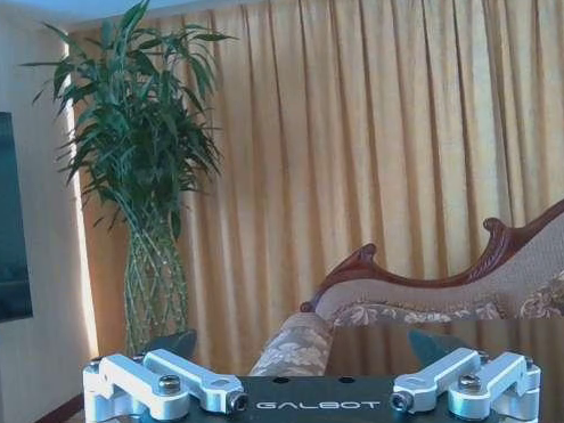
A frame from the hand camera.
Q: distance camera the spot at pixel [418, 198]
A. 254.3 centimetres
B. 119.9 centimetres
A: A.
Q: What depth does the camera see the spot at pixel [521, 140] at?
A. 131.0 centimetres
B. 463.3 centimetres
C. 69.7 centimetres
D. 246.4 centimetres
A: D.
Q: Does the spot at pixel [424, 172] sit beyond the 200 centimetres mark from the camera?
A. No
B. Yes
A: B.
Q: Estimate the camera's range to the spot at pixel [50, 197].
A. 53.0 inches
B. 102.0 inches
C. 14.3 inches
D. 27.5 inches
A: B.
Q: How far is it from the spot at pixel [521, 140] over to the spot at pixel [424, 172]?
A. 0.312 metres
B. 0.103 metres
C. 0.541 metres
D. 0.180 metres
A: C.
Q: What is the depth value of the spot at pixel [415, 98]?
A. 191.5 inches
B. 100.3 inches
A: B.
